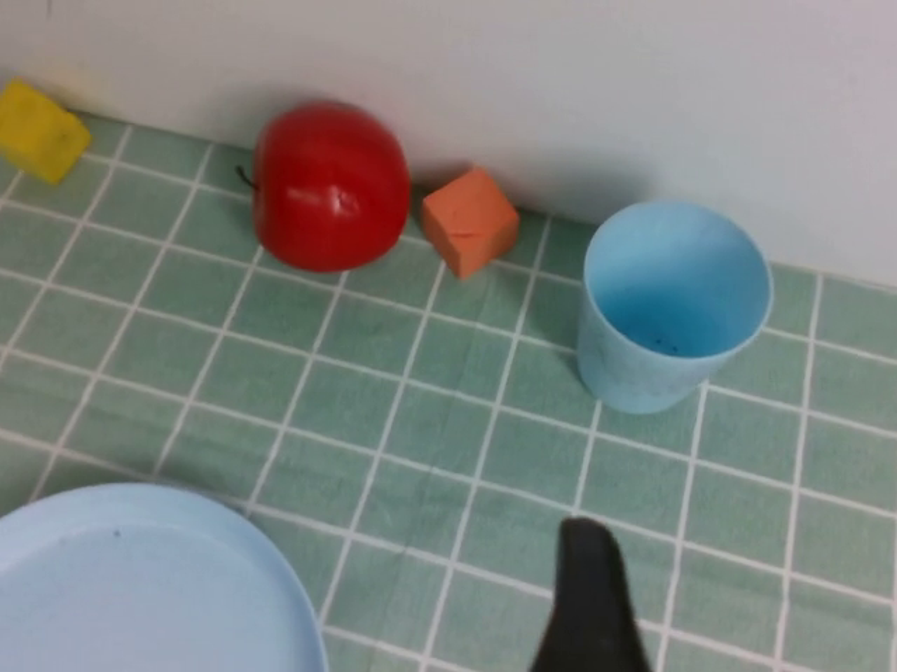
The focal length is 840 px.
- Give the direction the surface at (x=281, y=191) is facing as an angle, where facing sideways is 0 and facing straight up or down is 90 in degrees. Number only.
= 34
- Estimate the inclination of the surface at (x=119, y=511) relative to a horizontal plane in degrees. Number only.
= 40
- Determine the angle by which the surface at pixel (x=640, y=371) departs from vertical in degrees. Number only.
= 12
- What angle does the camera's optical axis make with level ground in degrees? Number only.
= 60
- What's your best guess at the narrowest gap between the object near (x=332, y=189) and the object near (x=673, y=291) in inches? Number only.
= 4
